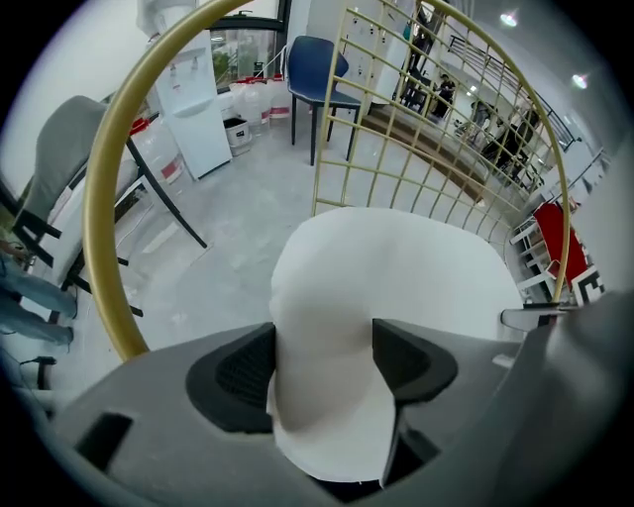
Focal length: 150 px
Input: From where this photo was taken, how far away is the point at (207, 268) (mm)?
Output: 539 mm.
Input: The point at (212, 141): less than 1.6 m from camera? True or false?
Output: True.
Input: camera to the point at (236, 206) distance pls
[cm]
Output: 69.8 cm.
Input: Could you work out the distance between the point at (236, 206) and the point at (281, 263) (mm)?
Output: 751 mm.
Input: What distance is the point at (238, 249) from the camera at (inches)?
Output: 23.6 in.
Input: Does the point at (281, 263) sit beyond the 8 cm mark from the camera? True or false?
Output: True.
